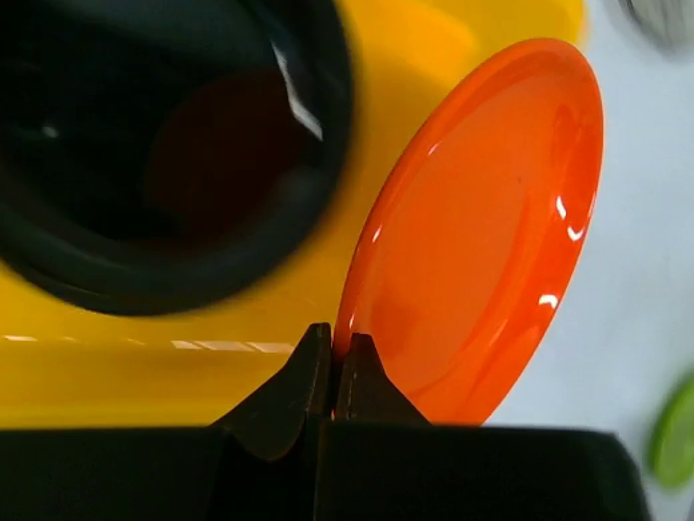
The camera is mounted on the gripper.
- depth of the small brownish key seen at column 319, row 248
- I can't find the small brownish key in this picture.
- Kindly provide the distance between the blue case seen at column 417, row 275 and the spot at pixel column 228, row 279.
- I don't see a blue case.
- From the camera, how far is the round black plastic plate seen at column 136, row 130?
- I'd estimate 0.202 m.
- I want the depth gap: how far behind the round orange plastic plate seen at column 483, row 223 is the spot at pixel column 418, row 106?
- Roughly 0.089 m.
